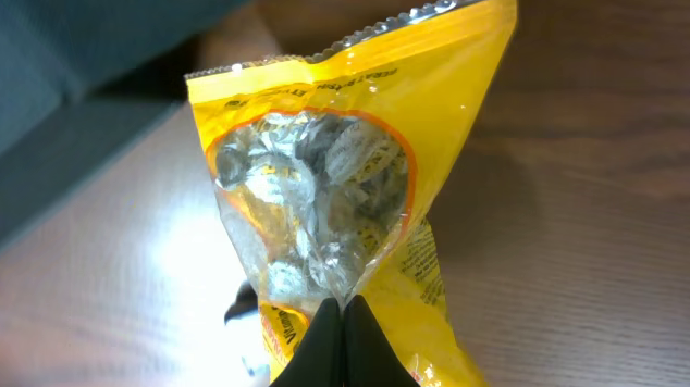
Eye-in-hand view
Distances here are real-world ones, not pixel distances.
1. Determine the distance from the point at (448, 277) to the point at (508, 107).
~4.0 inches
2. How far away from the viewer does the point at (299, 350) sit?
~2.6 inches
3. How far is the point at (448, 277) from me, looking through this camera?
~8.3 inches
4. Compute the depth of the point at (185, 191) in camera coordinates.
~7.7 inches
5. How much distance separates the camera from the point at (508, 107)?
~7.4 inches
